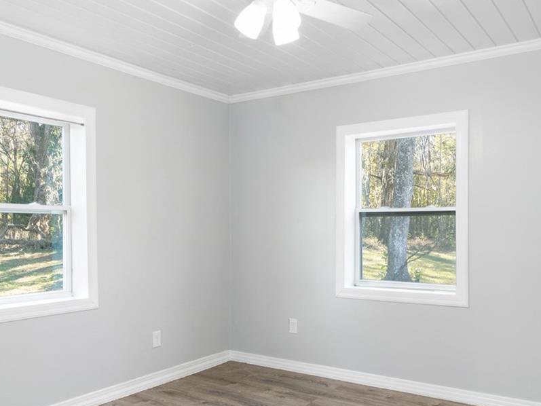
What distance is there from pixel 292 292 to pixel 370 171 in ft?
3.89

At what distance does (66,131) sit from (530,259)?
10.5 ft

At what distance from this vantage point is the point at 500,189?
12.0ft

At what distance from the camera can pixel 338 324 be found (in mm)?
4311

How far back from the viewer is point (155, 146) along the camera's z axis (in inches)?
168

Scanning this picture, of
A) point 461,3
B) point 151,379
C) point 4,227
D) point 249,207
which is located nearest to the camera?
point 461,3

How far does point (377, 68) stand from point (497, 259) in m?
1.63

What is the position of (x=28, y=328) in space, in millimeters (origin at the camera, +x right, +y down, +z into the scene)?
(-1481, 774, 3366)

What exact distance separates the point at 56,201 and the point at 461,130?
2.81 metres

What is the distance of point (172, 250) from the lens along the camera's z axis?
4382 mm

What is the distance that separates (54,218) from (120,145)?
69 centimetres

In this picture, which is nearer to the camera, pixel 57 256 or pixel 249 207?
pixel 57 256

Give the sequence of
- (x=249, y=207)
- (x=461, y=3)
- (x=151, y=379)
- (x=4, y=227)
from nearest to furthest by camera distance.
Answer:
(x=461, y=3)
(x=4, y=227)
(x=151, y=379)
(x=249, y=207)

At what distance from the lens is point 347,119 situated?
4.35 meters

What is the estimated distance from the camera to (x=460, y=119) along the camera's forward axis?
381cm

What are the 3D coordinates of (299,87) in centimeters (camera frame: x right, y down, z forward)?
(24, -94, 459)

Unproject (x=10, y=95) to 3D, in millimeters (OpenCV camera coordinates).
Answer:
(-1530, -627, 3326)

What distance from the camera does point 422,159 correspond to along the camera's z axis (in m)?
4.13

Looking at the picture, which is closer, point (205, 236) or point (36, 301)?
point (36, 301)

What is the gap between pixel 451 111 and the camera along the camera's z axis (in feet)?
12.6

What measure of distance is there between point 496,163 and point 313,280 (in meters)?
1.66

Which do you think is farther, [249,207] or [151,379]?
[249,207]

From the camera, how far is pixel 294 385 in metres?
4.13
